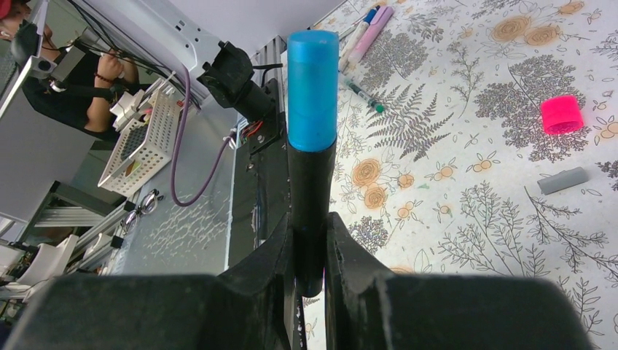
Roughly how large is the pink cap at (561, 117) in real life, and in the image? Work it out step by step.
True span ≈ 3.2 cm
Opposite edges: (557, 97), (565, 133)
Apparent span = √((565 − 557)² + (133 − 97)²) = 37 px
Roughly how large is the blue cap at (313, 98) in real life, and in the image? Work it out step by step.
True span ≈ 3.5 cm
Opposite edges: (313, 30), (313, 152)
Apparent span = 152 − 30 = 122 px
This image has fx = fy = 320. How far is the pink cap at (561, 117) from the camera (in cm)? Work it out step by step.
Depth = focal length × true span ÷ apparent span = 320 × 3.2 ÷ 37 = 27.7 cm
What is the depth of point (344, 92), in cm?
50.9
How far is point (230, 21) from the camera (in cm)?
78.7
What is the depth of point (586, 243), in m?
0.226
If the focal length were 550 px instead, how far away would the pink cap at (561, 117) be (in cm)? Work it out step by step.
Depth = focal length × true span ÷ apparent span = 550 × 3.2 ÷ 37 = 47.6 cm
